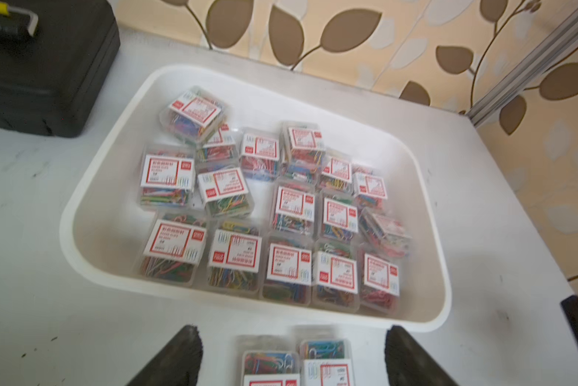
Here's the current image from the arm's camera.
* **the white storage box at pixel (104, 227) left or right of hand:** Left
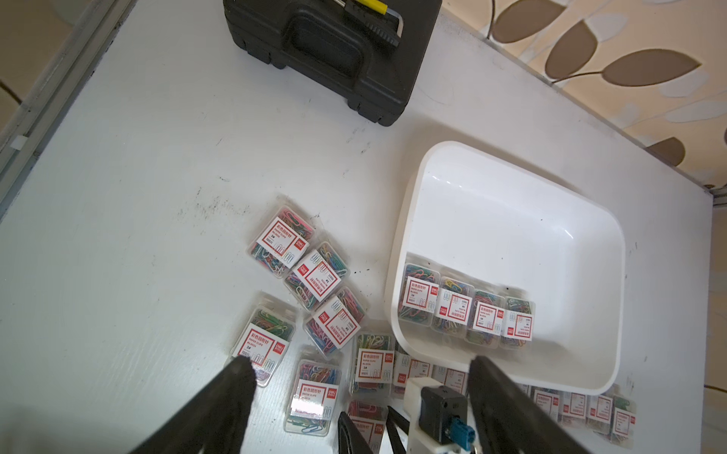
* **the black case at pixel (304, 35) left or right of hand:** Left
